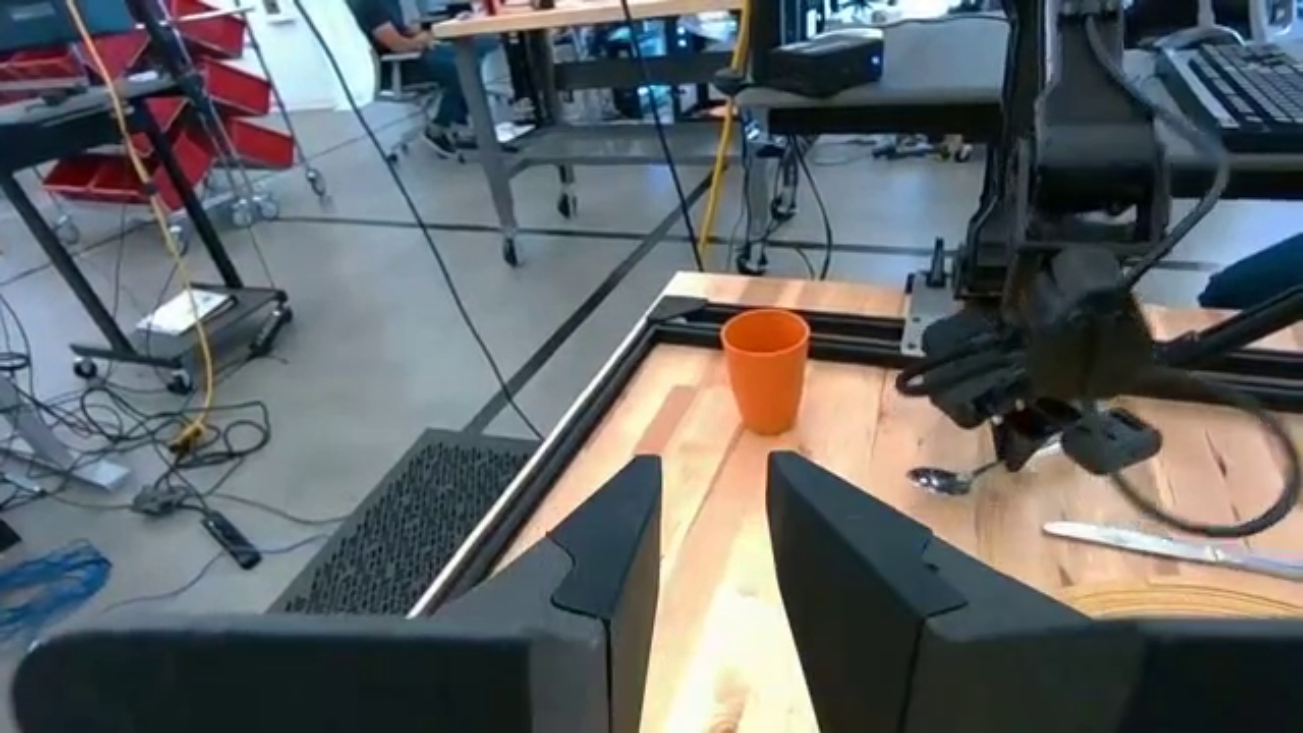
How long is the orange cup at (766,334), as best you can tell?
12.0 cm
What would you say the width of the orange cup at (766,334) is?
6.7 cm
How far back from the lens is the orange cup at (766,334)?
64.2 cm
